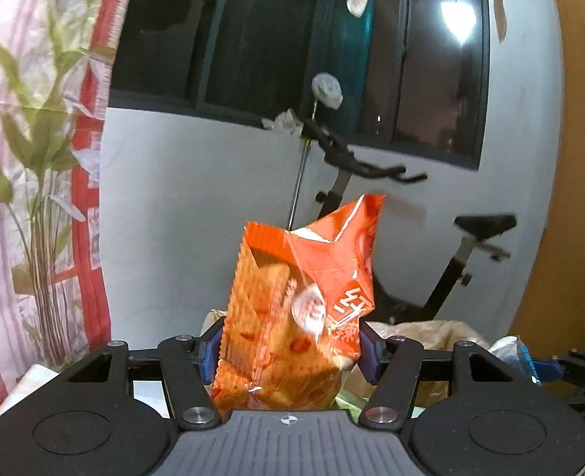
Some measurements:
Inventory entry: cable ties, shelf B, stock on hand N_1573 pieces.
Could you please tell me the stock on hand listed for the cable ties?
N_1573 pieces
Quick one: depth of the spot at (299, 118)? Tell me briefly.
1.63 m or so.
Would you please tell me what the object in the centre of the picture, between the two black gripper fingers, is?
It is a crinkled, shiny orange packet with white lettering.
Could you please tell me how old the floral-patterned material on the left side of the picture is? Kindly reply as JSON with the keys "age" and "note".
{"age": null, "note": "The age of the floral-patterned material can't be told from the photo."}
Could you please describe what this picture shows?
A black gripper holds a shiny orange packet in front of a pale wall with dark windows, with black-seated equipment behind it and a floral pattern on the left.
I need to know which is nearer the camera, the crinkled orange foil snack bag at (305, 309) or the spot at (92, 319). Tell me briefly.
Should be the crinkled orange foil snack bag at (305, 309).
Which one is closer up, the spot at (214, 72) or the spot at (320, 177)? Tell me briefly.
The spot at (214, 72) is the nearer one.
